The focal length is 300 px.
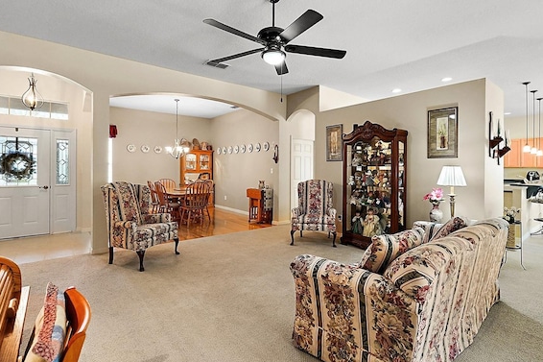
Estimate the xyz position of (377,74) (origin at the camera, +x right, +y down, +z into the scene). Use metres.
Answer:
(1.85, -1.86, 5.04)

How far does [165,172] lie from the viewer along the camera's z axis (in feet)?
29.9

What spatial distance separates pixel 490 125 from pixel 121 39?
16.6 feet

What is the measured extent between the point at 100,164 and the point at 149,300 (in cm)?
254

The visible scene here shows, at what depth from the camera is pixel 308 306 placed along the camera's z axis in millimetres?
2077

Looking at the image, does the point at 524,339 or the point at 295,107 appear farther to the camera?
the point at 295,107

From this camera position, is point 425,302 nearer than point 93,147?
Yes

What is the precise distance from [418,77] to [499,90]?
1.28 meters

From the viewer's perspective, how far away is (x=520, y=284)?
3210 millimetres

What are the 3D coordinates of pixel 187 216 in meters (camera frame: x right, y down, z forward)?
(-2.06, 0.87, 7.45)

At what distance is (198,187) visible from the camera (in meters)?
6.66

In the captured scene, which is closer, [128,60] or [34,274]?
[34,274]

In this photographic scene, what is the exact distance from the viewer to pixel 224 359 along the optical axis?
2058 millimetres

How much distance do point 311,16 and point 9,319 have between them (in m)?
2.55

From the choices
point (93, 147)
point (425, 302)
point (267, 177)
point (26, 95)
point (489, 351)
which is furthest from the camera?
point (267, 177)

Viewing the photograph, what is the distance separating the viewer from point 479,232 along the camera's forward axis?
2.00 meters

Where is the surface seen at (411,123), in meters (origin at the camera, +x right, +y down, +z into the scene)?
(2.20, -0.91, 4.54)

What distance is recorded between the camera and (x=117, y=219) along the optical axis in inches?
163

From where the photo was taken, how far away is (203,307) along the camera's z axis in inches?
110

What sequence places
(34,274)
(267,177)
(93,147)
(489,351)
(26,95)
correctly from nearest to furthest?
(489,351)
(34,274)
(93,147)
(26,95)
(267,177)

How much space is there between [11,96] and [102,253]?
11.3 feet

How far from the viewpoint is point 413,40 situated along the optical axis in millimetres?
3673

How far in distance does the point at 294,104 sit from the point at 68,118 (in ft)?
15.0
